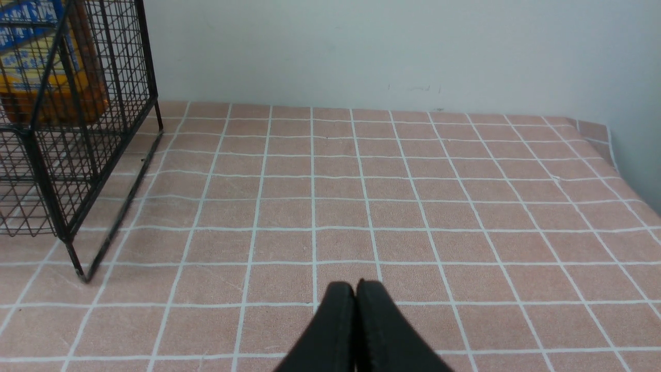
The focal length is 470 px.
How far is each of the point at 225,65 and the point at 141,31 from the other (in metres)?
0.13

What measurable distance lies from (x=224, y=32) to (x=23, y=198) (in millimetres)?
280

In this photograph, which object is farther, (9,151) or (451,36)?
(451,36)

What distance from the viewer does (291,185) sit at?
47.8 centimetres

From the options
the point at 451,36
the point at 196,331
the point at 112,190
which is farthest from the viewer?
the point at 451,36

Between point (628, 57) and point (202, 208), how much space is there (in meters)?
0.55

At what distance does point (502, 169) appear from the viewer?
524 mm

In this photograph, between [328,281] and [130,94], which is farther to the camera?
[130,94]

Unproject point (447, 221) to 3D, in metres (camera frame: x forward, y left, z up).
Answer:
(0.442, -0.101, -0.026)

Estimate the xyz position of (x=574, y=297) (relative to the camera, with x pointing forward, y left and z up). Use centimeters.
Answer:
(37.3, -18.6, -8.2)

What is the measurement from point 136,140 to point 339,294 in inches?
19.57

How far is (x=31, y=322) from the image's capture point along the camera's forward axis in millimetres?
325

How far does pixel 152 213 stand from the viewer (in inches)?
16.96

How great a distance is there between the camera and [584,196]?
0.49m

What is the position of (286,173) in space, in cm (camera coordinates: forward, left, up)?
(49.7, 5.7, 2.2)

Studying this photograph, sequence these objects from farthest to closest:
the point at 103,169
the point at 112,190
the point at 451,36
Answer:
the point at 451,36
the point at 112,190
the point at 103,169

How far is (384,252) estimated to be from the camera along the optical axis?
40.1 cm

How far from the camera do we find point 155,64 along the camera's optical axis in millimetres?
581

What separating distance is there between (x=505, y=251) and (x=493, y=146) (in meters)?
0.19

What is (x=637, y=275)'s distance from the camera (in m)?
0.40

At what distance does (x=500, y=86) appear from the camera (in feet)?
2.02

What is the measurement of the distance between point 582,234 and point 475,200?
0.329ft
